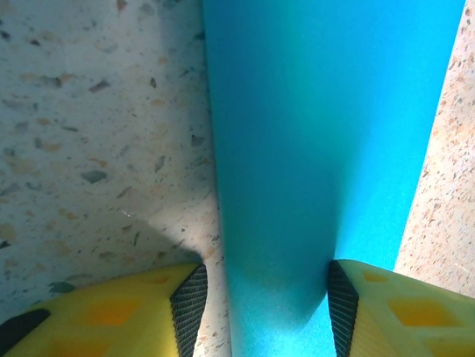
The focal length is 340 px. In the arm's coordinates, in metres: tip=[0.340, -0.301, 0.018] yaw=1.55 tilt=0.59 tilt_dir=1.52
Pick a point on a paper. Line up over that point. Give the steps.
Paper: pixel (329, 97)
Spot straight below the gripper: (263, 274)
Gap right in the image: about 0.016 m
Gap up in the image: about 0.048 m
Image right, in the arm's axes = (cos(yaw), sin(yaw)) = (cos(1.55), sin(1.55)) = (0.021, 1.000)
Image up, in the arm's axes = (-sin(yaw), cos(yaw)) = (-1.000, 0.021)
Move = gap right * image right + gap up * image up = 0.016 * (0.021, 1.000) + 0.048 * (-1.000, 0.021) = (-0.048, 0.017) m
New position = tip + move = (0.340, -0.301) + (-0.048, 0.017) = (0.292, -0.284) m
Distance to move = sqrt((-0.048)^2 + 0.017^2) = 0.051 m
Lined up already (within 0.02 m)? 0.051 >= 0.02, so no
